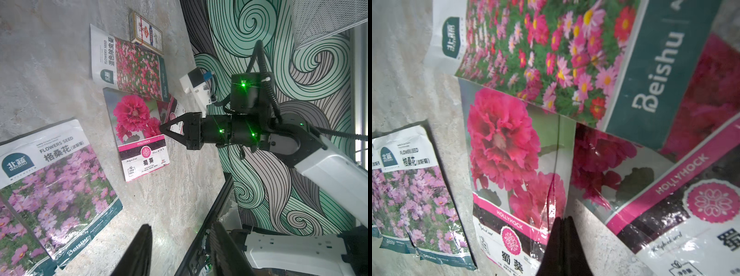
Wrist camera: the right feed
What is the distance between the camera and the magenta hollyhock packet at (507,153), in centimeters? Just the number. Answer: 11.5
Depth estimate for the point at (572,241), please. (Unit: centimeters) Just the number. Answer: 7.2
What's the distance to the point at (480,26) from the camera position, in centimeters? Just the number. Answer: 10.5
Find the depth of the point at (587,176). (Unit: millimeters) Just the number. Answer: 106
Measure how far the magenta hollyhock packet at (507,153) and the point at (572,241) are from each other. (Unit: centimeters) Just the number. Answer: 7.0
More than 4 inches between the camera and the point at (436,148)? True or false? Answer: True
